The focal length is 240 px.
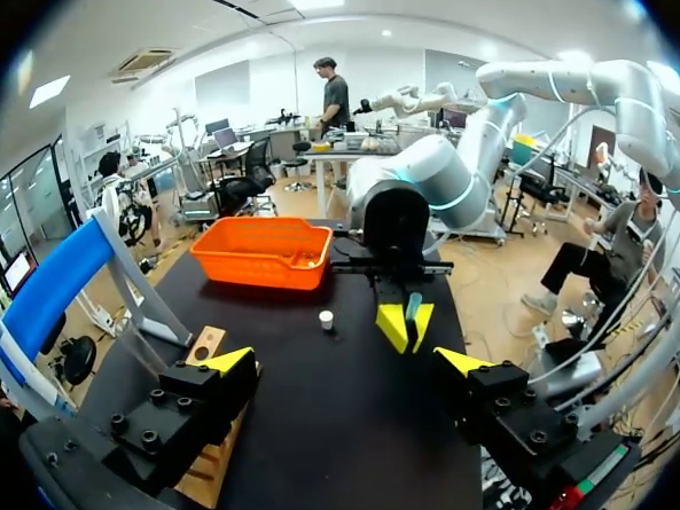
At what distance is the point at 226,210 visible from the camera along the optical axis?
2.49m

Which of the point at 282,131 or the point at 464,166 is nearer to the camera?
the point at 464,166

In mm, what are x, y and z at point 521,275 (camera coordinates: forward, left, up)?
(1591, -1484, -156)

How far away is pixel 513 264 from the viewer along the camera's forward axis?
1716 mm

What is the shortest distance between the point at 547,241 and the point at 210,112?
22.294ft

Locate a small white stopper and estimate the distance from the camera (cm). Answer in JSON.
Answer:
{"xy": [325, 320], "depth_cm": 38.1}

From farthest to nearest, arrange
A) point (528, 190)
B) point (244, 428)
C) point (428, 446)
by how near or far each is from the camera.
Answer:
1. point (528, 190)
2. point (244, 428)
3. point (428, 446)

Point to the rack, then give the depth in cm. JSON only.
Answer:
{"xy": [205, 344], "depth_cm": 26.9}

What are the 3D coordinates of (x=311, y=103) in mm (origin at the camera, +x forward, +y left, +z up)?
(4271, 588, 3104)

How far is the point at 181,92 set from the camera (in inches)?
153.35

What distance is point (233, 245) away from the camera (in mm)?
585

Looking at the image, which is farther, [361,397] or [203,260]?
[203,260]

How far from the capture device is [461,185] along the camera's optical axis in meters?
0.35

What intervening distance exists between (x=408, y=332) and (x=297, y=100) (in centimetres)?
530.6

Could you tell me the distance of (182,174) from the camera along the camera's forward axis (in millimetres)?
2342

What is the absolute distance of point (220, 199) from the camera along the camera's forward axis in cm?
241.2

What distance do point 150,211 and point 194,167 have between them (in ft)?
2.72

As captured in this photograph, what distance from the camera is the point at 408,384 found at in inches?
11.96

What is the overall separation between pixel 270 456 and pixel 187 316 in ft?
1.05
